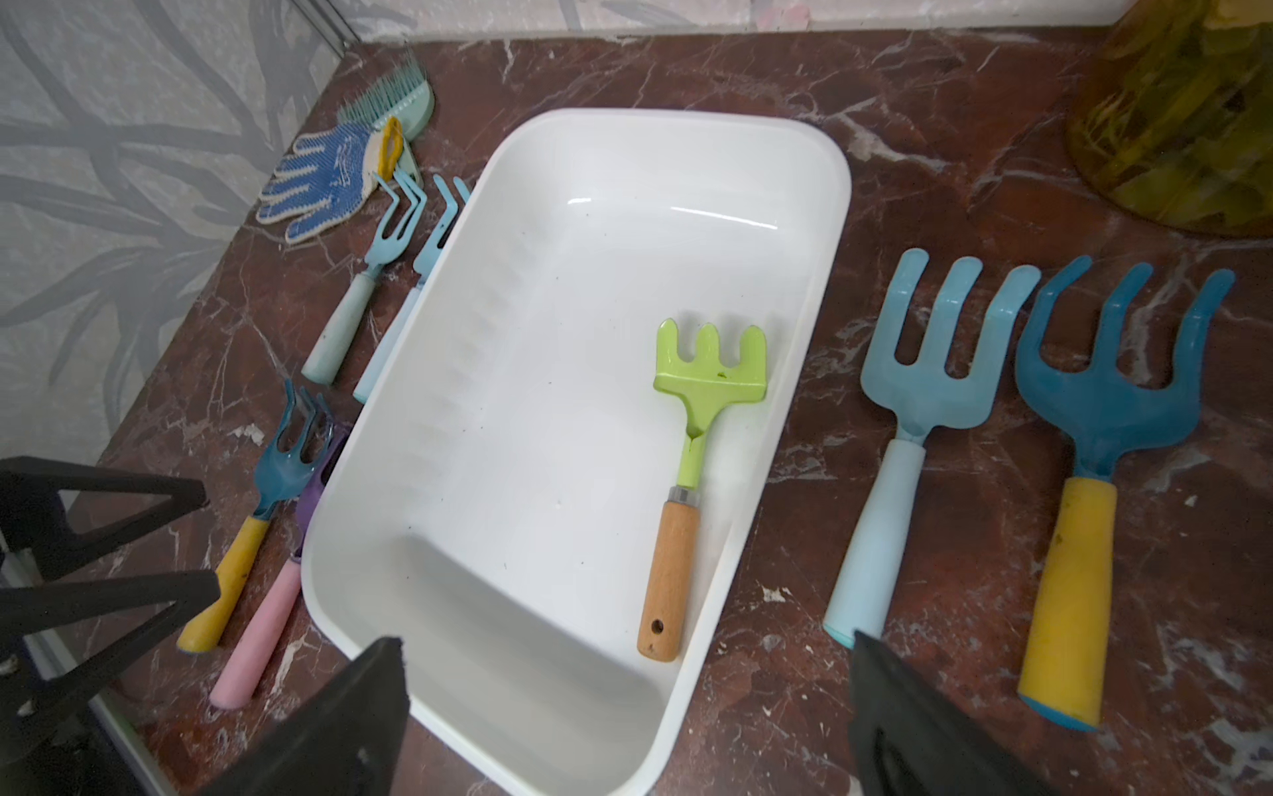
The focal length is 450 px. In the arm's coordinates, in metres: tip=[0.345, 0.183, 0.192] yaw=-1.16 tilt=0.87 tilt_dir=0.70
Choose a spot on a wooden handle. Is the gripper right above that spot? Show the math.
Wooden handle: at (678, 526)
Going straight down, the gripper lands at: (706, 620)
Offset right in the image: about -0.021 m
Offset up in the image: about 0.042 m
Image right, in the arm's axes = (cos(yaw), sin(yaw)) = (cos(-1.16), sin(-1.16)) = (0.399, -0.917)
Image up, in the arm's axes = (-sin(yaw), cos(yaw)) = (0.917, 0.399)
Move = offset right * image right + offset up * image up = -0.021 * (0.399, -0.917) + 0.042 * (0.917, 0.399) = (0.030, 0.036) m
Target = tip + move = (0.345, 0.183) + (0.030, 0.036) = (0.375, 0.219) m
Length of the move = sqrt(0.030^2 + 0.036^2) = 0.047 m
Lined up (within 0.02 m)? 0.047 >= 0.02, so no
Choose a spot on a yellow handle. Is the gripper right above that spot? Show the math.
Yellow handle: at (1063, 670)
Going straight down, the gripper lands at: (706, 620)
Offset right in the image: about 0.144 m
Offset up in the image: about -0.018 m
Image right, in the arm's axes = (cos(yaw), sin(yaw)) = (cos(-1.16), sin(-1.16)) = (0.399, -0.917)
Image up, in the arm's axes = (-sin(yaw), cos(yaw)) = (0.917, 0.399)
Move = offset right * image right + offset up * image up = 0.144 * (0.399, -0.917) + (-0.018) * (0.917, 0.399) = (0.041, -0.139) m
Target = tip + move = (0.345, 0.183) + (0.041, -0.139) = (0.386, 0.044) m
Length of the move = sqrt(0.041^2 + (-0.139)^2) = 0.145 m
Lined up (within 0.02 m)? 0.145 >= 0.02, so no
